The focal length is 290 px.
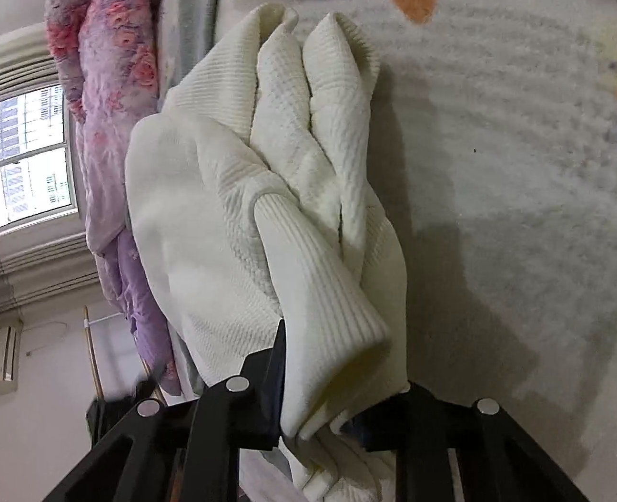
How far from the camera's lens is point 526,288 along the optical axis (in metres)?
0.103

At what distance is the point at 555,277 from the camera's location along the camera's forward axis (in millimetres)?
93

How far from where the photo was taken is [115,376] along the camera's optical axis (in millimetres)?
2138

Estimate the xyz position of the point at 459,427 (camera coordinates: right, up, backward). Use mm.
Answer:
(41, -48, -62)

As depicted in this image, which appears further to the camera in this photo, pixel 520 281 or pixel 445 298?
pixel 445 298

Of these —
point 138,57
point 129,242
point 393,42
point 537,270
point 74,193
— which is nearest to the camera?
point 537,270

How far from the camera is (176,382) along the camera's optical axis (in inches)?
41.15

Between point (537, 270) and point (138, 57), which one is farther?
point (138, 57)

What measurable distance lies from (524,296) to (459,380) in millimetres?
61

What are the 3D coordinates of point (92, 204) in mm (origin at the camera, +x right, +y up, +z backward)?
(-608, 132, -653)

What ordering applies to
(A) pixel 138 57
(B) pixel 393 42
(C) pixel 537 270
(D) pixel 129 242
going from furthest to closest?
1. (D) pixel 129 242
2. (A) pixel 138 57
3. (B) pixel 393 42
4. (C) pixel 537 270

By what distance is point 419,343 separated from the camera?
0.152 meters

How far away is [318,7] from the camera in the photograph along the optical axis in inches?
5.76

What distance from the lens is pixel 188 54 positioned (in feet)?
1.084

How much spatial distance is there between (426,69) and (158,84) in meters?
0.581

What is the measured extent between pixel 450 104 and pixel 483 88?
19 mm

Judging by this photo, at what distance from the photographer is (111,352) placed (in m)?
2.352

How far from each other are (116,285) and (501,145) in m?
1.412

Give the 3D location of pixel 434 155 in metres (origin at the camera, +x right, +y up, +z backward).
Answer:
(0.060, 0.046, -0.126)

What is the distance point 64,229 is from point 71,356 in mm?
1380

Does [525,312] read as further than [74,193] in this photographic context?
No

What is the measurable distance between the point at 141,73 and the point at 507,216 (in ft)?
2.123

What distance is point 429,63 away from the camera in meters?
0.114
